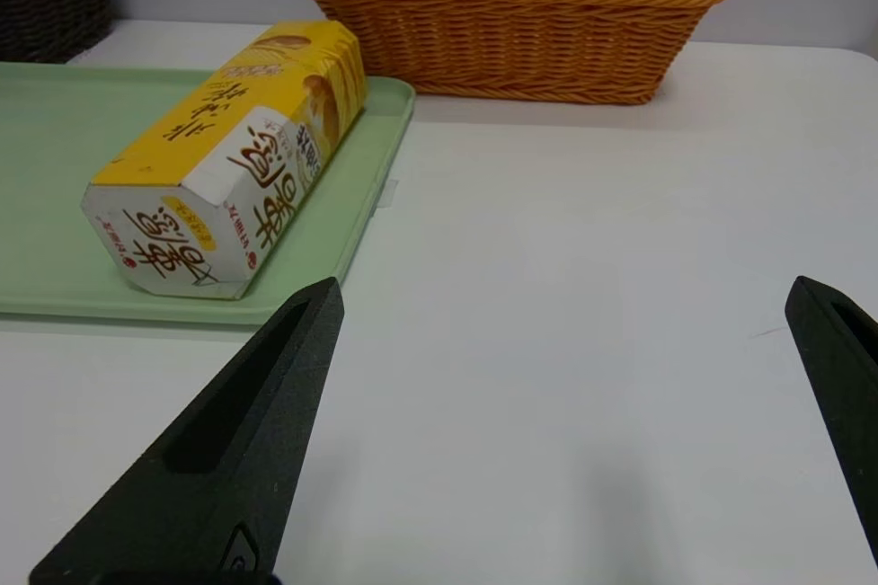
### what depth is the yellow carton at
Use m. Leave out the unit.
0.252

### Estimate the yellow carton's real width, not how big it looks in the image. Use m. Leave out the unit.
0.075

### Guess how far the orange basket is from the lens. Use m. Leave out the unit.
0.407

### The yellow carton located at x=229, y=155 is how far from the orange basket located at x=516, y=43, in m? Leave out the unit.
0.234

